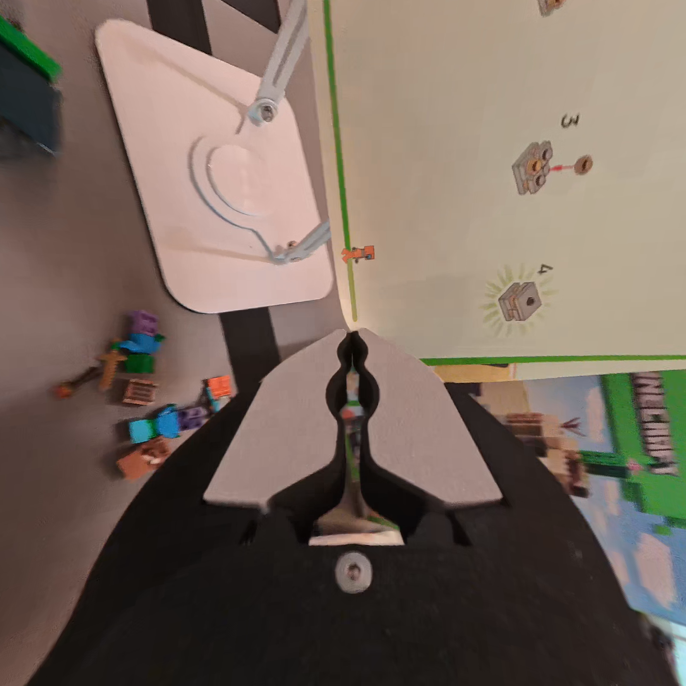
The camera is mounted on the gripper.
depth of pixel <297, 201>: 33.2 cm
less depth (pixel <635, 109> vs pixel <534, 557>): pixel <534, 557>
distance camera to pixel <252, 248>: 29.4 cm
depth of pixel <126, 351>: 22.0 cm
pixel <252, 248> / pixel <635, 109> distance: 26.3 cm
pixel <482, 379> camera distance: 14.3 cm
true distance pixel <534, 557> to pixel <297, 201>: 34.5 cm
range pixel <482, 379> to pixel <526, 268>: 5.2 cm
